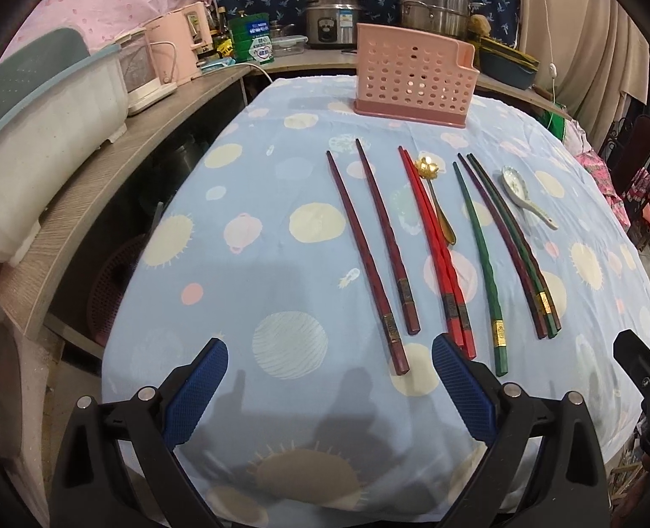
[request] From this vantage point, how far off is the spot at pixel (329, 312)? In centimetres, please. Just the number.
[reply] 17.0
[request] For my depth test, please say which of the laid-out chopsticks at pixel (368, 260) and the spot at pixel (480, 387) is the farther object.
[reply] laid-out chopsticks at pixel (368, 260)
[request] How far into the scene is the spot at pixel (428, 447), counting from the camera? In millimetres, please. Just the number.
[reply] 115
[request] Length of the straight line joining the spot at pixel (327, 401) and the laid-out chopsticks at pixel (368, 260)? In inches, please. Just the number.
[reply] 4.1
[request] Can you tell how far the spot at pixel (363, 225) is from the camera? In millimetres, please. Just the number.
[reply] 213
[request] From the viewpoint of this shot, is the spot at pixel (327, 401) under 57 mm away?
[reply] No
